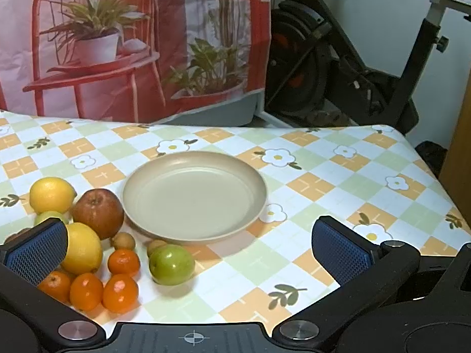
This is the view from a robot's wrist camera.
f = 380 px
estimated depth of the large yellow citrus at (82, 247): 38.7 centimetres
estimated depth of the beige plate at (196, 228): 46.7 centimetres
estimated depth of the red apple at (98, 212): 43.4 centimetres
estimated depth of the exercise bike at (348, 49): 127.6 centimetres
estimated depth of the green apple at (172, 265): 37.5 centimetres
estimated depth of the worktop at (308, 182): 54.7 centimetres
